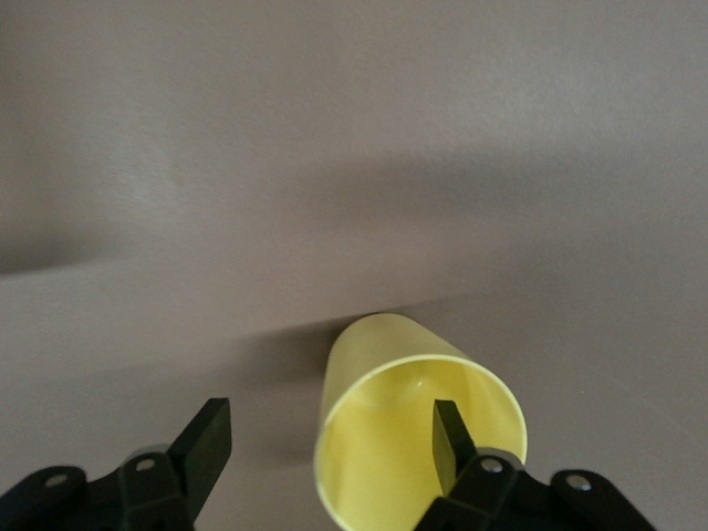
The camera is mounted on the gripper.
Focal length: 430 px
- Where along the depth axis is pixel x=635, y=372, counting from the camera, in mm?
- Close to 248 mm.
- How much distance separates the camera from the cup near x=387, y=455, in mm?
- 196 mm, roughly.
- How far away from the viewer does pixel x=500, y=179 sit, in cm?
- Depth: 21.6 cm.
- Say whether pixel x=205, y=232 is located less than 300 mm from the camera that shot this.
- Yes
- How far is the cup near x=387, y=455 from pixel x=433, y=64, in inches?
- I'd say 7.2 in.
